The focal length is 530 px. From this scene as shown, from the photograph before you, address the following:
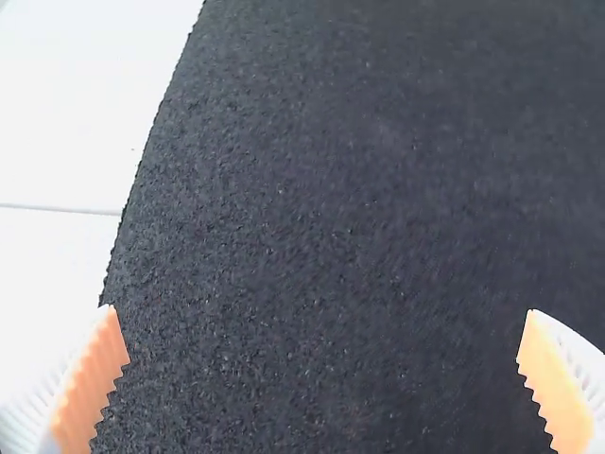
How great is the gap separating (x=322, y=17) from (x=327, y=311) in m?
0.195

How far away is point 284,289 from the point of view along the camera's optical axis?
0.221 m

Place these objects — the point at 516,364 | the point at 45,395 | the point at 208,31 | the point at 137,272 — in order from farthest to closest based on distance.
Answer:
1. the point at 208,31
2. the point at 137,272
3. the point at 516,364
4. the point at 45,395

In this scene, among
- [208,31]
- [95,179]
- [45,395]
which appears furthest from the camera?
[208,31]

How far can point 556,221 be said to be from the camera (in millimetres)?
234

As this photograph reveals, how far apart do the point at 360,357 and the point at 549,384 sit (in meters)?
0.107

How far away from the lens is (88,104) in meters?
0.297

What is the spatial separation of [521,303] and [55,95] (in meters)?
0.316

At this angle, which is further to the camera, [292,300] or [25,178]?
[25,178]

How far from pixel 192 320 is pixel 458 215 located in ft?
0.423

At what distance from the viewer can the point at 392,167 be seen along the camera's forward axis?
0.250 m

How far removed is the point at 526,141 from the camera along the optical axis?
10.17 inches

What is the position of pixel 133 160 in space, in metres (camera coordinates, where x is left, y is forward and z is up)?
(0.109, 0.274, 0.043)

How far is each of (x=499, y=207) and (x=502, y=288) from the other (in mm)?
42

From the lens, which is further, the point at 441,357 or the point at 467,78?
the point at 467,78

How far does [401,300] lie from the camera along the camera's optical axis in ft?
0.713

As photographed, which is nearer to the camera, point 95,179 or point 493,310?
point 493,310

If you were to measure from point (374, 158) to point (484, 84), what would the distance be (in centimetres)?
8.8

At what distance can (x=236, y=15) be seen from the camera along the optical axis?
1.030 feet

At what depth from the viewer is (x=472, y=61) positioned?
0.288 meters

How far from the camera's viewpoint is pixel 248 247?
0.231 meters

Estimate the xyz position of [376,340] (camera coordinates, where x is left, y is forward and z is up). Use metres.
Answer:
(-0.021, 0.209, -0.043)

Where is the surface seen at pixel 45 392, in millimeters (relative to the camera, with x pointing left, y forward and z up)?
(58, 88, -32)
